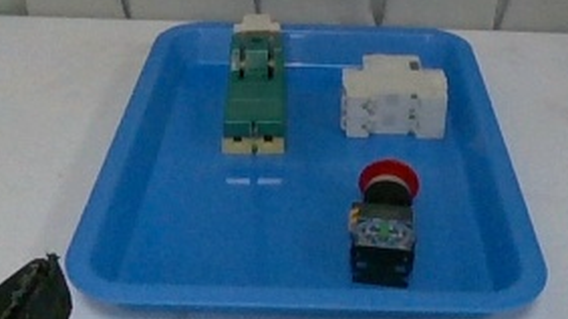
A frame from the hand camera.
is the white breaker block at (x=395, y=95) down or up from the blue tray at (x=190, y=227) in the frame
up

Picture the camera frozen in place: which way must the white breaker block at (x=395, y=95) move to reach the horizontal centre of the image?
left

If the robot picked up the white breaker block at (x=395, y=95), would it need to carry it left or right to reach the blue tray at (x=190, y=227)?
left

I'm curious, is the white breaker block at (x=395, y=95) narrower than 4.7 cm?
no

